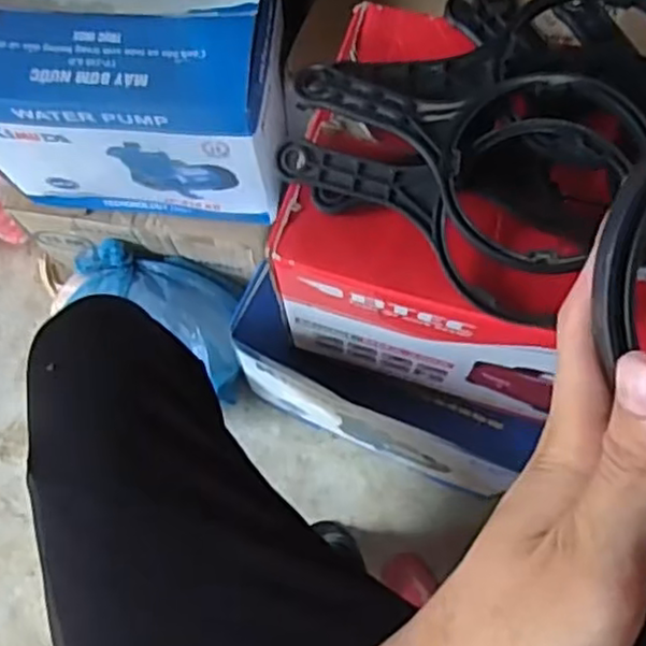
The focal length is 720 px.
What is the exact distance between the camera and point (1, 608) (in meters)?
1.000

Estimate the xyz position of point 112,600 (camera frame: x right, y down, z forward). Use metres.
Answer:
(-0.135, 0.177, 0.475)

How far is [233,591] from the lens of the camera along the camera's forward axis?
495 millimetres

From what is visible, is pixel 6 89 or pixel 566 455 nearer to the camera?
pixel 566 455

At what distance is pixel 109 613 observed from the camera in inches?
18.64

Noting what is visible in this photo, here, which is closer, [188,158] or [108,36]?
[108,36]

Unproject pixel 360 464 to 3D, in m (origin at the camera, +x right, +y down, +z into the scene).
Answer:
(0.052, 0.198, 1.037)

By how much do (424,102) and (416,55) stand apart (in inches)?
3.73

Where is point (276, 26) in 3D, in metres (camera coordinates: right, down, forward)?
(-0.049, -0.315, 0.747)

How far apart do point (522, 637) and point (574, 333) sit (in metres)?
0.087

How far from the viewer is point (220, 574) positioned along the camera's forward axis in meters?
0.495

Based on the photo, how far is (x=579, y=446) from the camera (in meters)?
0.216

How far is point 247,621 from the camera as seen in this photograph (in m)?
0.493

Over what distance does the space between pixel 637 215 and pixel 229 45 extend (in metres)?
0.550

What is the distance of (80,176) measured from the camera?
83.0cm

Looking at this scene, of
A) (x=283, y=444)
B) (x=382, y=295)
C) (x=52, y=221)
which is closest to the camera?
(x=382, y=295)

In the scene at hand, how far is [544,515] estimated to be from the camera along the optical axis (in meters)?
0.214

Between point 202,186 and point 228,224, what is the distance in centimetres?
9.9

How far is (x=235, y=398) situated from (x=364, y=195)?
0.574 metres

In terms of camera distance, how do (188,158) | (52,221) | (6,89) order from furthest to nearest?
(52,221) > (188,158) > (6,89)

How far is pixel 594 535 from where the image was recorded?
0.202 m

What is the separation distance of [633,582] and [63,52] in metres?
0.670

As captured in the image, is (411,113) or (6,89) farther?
(6,89)
